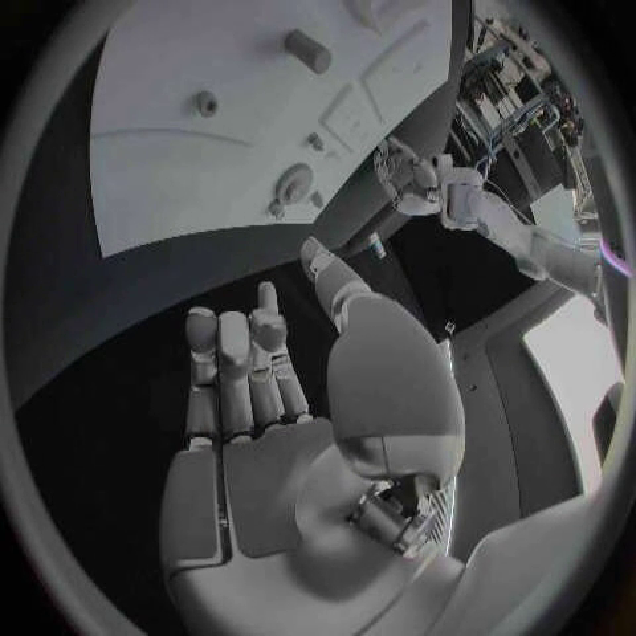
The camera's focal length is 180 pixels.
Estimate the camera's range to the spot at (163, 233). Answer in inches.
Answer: 5.6 inches.
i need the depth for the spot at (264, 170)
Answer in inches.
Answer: 7.1 inches.
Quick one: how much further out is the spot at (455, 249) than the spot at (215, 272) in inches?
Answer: 77.6 inches.
